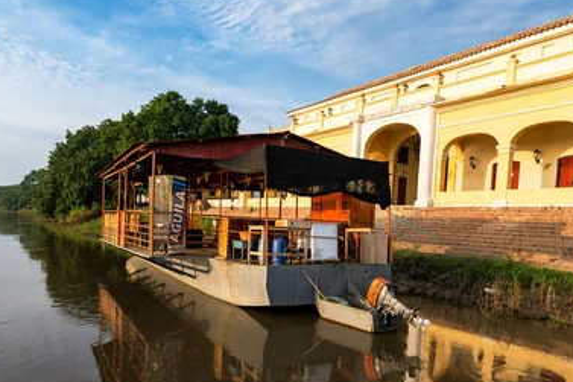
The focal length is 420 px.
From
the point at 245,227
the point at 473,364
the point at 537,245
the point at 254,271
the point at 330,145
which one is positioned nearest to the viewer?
the point at 473,364

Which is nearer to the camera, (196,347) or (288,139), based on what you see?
(196,347)

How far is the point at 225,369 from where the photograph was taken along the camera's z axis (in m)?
6.23

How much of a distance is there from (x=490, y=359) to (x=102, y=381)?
20.9 ft

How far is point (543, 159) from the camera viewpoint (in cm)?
1772

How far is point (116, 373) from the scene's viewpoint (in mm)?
5771

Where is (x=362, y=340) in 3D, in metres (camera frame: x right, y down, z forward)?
(1.44, 2.87, 8.03)

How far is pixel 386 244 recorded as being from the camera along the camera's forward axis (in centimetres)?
1048

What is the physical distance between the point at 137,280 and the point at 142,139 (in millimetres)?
19950

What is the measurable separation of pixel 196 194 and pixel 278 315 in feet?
30.3

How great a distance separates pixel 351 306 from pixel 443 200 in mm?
9591

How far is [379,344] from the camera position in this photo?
7.87m

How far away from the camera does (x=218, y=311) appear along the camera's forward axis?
9.62 meters

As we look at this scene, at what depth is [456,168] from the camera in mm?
20130

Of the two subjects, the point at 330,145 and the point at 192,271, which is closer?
the point at 192,271

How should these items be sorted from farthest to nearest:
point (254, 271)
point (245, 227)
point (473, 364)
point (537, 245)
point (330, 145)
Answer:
point (330, 145), point (537, 245), point (245, 227), point (254, 271), point (473, 364)

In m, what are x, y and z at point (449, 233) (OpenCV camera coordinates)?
(5.61, 1.55, 15.31)

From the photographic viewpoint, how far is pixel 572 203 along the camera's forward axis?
44.7 ft

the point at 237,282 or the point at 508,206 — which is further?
the point at 508,206

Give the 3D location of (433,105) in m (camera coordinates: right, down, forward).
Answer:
(5.93, -3.40, 18.45)

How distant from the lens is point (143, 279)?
14.1 meters

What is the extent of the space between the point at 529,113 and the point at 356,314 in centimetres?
1125

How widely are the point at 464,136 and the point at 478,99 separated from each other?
1.41 metres
